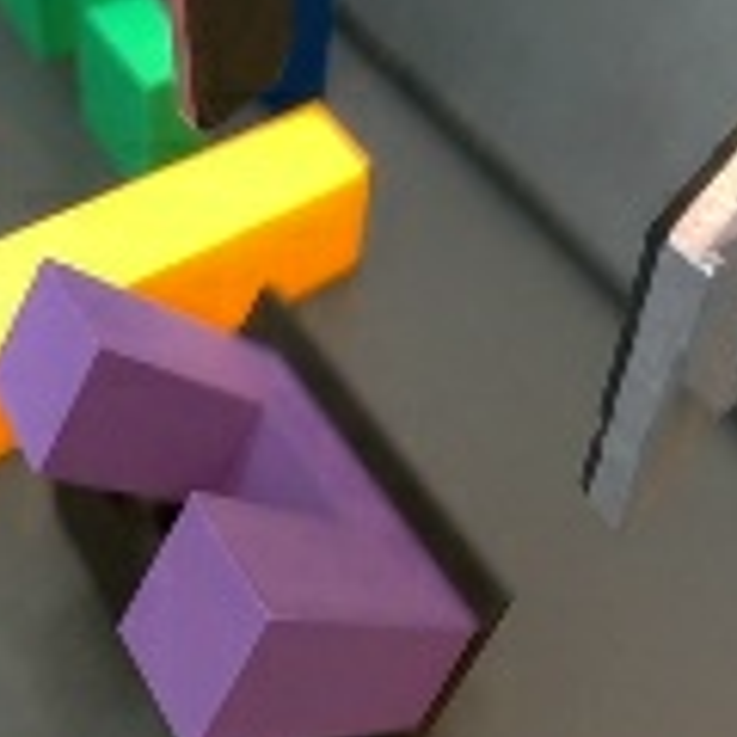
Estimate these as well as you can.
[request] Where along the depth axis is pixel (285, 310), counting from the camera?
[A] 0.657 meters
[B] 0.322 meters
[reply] B
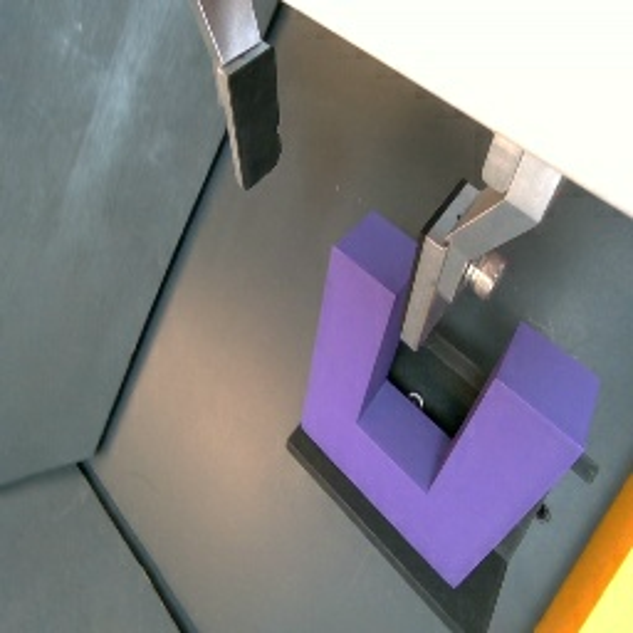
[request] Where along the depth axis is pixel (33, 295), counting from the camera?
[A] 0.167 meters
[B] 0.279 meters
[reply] B
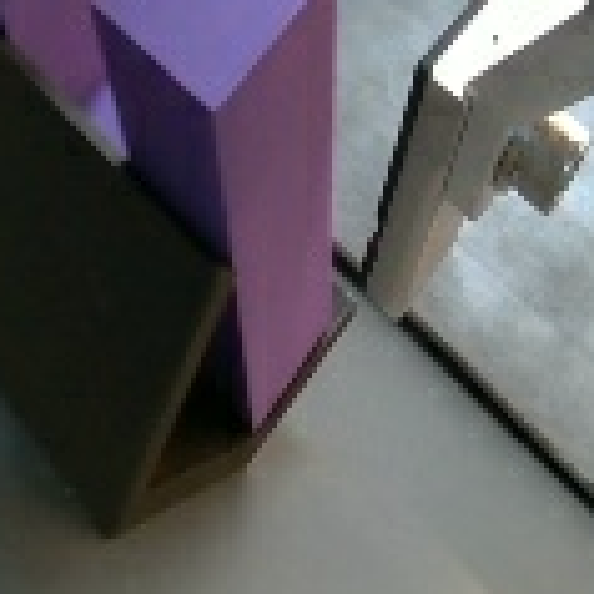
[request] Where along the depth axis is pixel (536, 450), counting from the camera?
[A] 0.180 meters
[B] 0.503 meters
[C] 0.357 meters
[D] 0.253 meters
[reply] C
